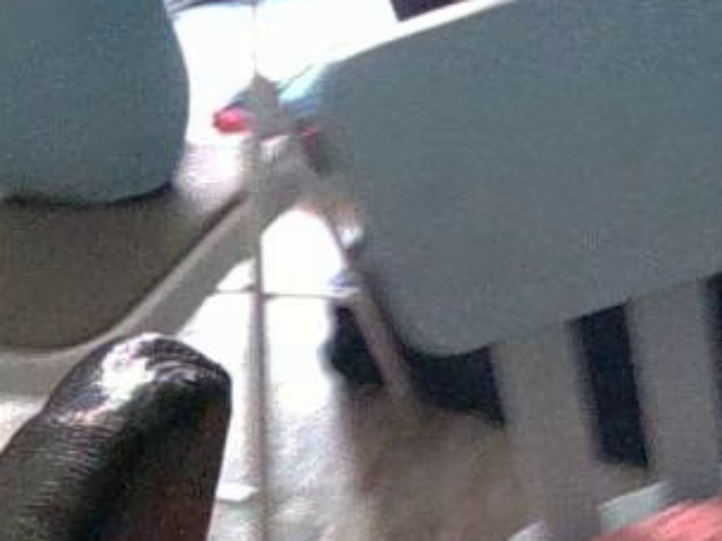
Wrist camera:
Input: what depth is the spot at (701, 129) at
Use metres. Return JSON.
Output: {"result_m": 0.524}
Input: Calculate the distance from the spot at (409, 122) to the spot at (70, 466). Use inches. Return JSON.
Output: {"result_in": 17.2}
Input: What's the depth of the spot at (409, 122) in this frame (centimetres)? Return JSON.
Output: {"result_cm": 50.0}
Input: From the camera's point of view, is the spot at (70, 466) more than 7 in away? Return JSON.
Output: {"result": false}
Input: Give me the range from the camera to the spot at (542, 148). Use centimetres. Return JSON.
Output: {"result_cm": 51.4}
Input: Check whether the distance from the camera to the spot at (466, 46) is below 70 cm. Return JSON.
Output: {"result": true}
